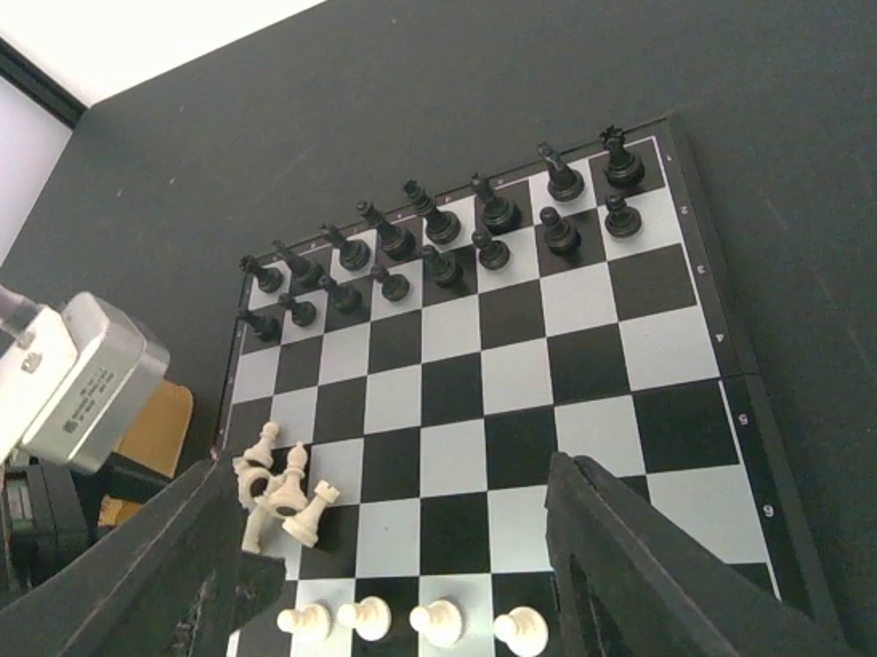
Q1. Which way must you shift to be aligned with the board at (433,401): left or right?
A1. right

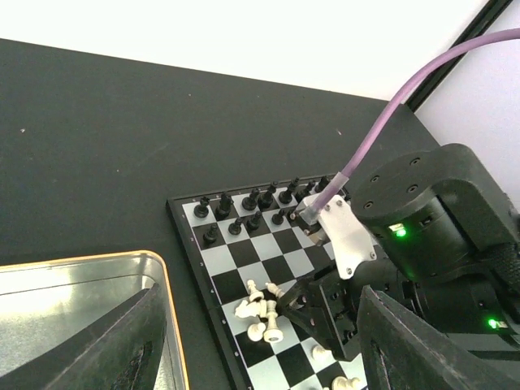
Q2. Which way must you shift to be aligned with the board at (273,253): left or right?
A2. right

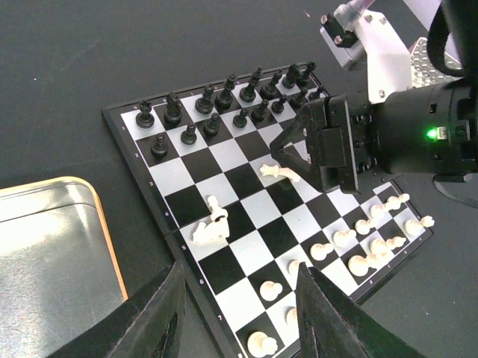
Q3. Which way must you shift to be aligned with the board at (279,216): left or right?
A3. right

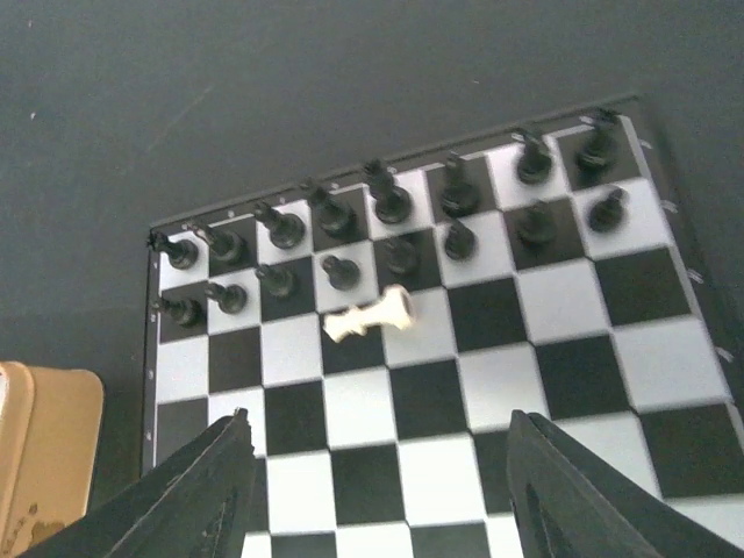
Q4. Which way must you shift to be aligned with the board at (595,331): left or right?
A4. right

